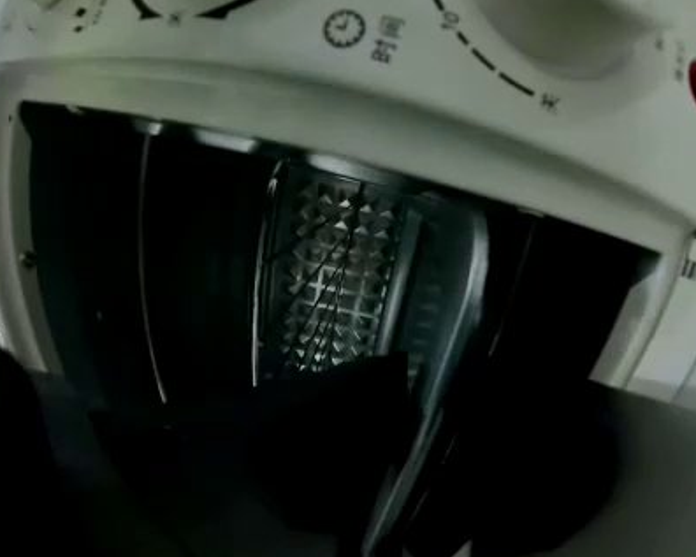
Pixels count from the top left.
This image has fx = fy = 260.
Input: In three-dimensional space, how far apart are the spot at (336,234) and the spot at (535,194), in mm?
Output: approx. 272 mm
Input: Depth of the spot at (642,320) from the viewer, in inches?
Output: approx. 1.9 in
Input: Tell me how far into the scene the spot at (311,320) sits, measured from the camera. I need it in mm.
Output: approx. 349 mm
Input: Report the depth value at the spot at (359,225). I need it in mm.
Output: approx. 296 mm
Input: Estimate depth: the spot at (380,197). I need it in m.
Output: approx. 0.279 m
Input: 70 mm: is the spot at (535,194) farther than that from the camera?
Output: no
